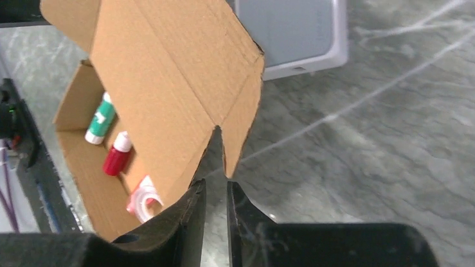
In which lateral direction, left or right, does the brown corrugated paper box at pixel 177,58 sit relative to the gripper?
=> Left
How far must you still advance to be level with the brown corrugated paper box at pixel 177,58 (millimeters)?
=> 70 mm
